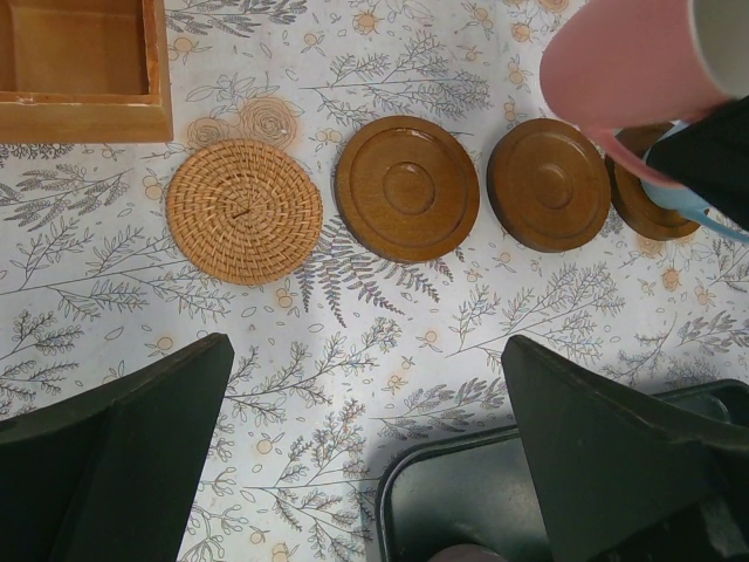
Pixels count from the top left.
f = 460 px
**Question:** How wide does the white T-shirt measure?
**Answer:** I don't see the white T-shirt anywhere in the frame.

